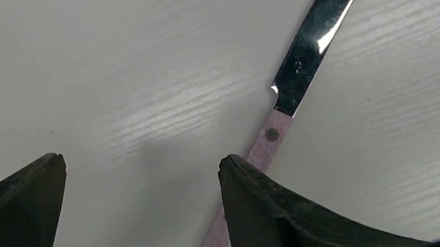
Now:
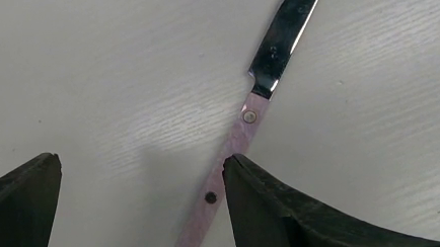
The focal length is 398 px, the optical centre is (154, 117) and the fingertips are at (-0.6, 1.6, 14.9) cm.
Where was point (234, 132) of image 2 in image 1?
[256, 150]
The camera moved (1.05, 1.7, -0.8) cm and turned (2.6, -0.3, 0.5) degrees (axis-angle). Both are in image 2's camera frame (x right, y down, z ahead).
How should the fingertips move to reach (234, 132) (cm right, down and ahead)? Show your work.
In image 1: (256, 150)
Lens distortion: small
Without the rotation = (256, 150) rotated by (-2.6, 0.3, -0.5) degrees = (259, 167)
Disparity in y = 167 - 132 = 35 px
Pixels from centre = 167 - 117 = 50 px
Depth = (focal length · move down - pixels from centre · move ahead) / disparity = (398 · 1.7 - 50 · (-0.8)) / 35 = (676.6 - (-40)) / 35 = 716.6 / 35 = 20.5 cm
Right of the camera = (x - centre x) · depth / focal length = (234 - 154) · 20.5 / 398 = 4.1 cm
Down from the camera = (y - centre y) · depth / focal length = (132 - 117) · 20.5 / 398 = 0.8 cm
From the fingertips = (right, down, depth) - fingertips = (4.1, 0.8, 20.5) - (-0.6, 1.6, 14.9) = (4.7, -0.8, 5.6) cm
Would the fingertips close on that exact spot? no
